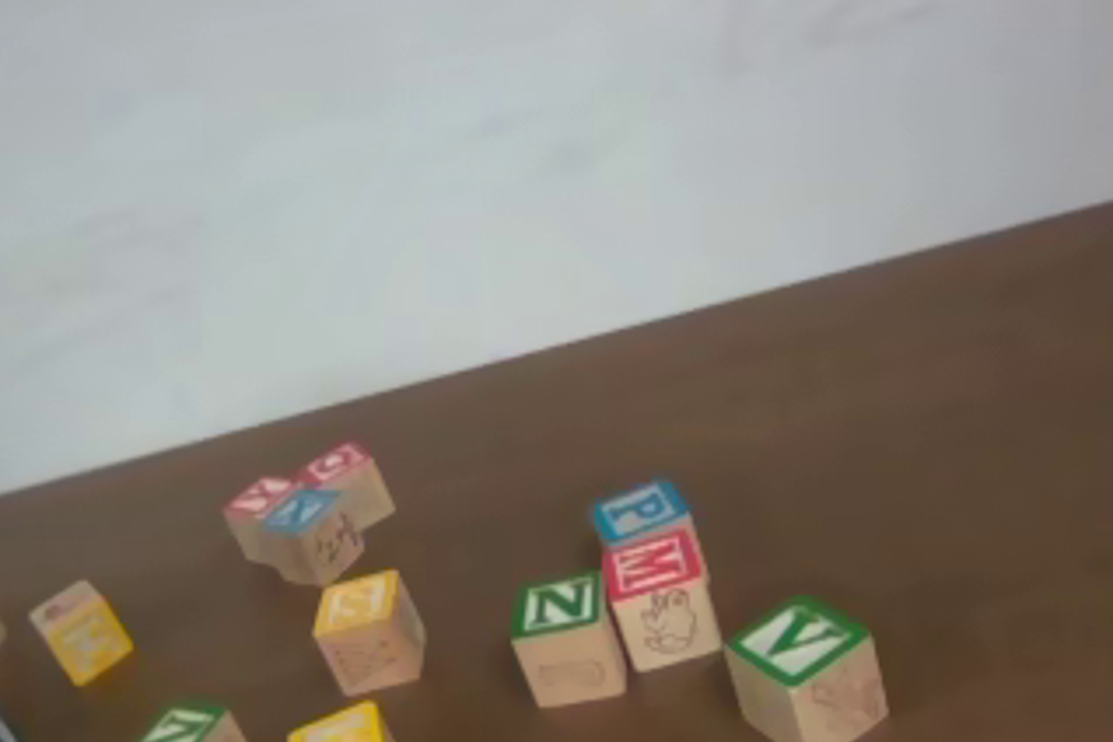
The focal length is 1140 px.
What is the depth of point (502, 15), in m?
0.545
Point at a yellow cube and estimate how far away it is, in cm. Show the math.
Pixel: (82, 631)
Edge pixels: (59, 597), (108, 670)
Apparent size = sqrt((108 - 59)^2 + (670 - 597)^2) = 88 px
Physical size: about 3.9 cm
Distance from the camera = focal length * physical size / apparent size = 1140 * 3.9 / 88 = 50.5 cm
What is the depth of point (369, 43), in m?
0.564
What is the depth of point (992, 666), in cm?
32.4
